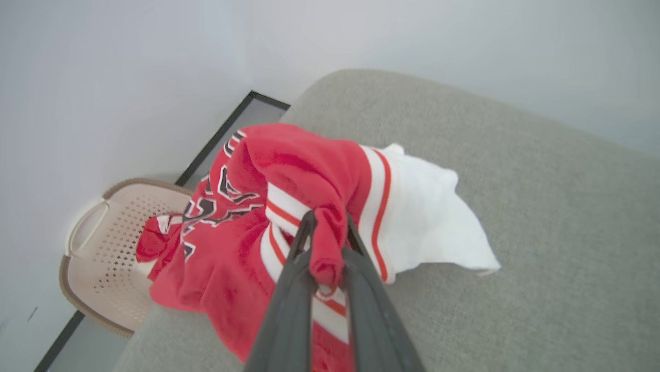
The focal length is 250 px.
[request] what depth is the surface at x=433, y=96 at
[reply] about 11.3 inches
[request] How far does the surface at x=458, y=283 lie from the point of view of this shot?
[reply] about 7.4 inches
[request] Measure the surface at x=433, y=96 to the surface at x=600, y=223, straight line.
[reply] about 7.4 inches
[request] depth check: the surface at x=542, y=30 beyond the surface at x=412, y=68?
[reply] no
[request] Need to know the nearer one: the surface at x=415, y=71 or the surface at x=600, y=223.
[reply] the surface at x=600, y=223
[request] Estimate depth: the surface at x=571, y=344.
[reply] about 6.3 inches
